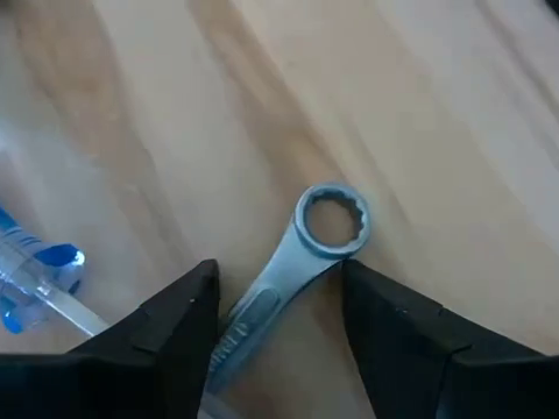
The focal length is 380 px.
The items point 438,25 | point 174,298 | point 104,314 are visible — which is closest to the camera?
point 174,298

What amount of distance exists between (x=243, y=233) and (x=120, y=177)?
0.040m

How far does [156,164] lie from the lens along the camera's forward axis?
0.362 feet

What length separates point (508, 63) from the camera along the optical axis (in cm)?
12.8

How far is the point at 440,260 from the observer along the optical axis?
11.2 centimetres

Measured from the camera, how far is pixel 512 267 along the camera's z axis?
0.373ft

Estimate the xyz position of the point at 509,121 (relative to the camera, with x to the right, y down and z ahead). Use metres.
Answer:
(0.072, -0.027, 0.123)

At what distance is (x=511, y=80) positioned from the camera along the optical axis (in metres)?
0.127

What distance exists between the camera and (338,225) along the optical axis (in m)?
0.112

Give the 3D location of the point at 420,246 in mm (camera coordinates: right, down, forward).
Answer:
(41, 11, 113)

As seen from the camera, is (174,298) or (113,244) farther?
(113,244)

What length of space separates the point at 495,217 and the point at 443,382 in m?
0.071

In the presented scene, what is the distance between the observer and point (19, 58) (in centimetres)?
11.3

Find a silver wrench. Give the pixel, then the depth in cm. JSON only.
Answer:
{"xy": [328, 225], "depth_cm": 11.1}

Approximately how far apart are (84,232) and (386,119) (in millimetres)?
97

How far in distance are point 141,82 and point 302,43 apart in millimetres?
53

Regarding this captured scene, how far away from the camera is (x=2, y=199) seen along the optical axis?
4.09 inches

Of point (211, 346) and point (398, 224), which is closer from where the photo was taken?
point (211, 346)
